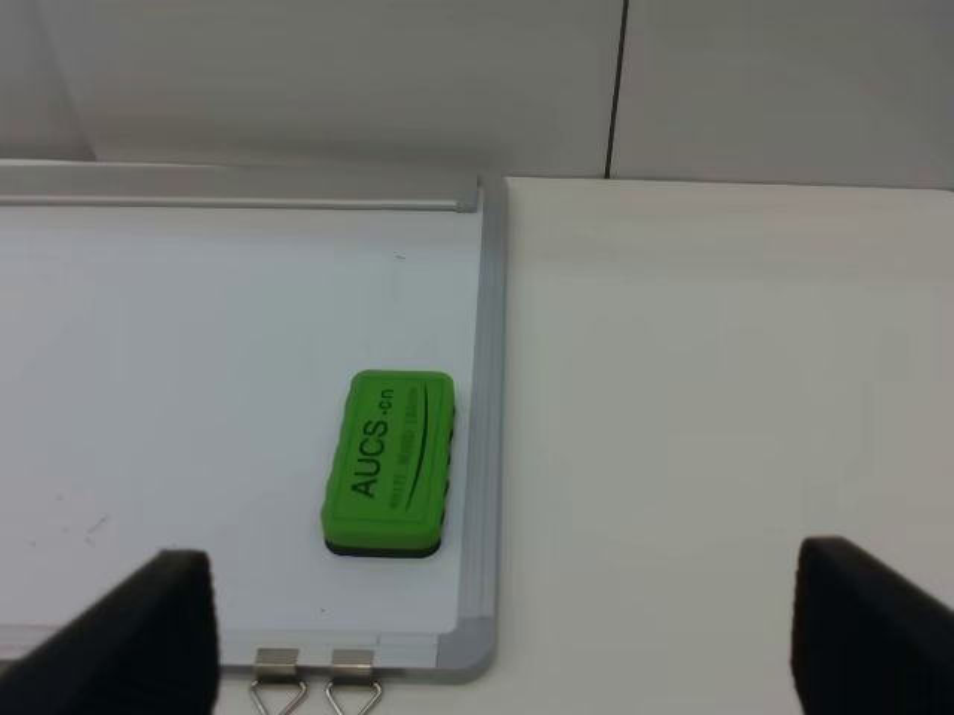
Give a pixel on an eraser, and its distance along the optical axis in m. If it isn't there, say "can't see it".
(389, 464), 0.448 m
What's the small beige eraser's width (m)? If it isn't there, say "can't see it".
can't see it
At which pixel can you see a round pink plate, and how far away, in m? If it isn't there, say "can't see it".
can't see it
